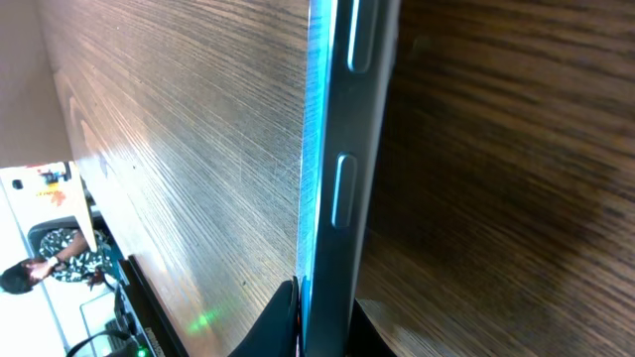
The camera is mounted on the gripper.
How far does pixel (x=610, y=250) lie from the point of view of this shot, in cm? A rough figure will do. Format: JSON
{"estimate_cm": 6}
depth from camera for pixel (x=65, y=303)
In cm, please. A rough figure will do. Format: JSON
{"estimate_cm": 258}
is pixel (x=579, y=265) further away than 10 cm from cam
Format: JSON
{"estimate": false}
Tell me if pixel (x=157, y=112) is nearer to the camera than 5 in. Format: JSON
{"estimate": false}
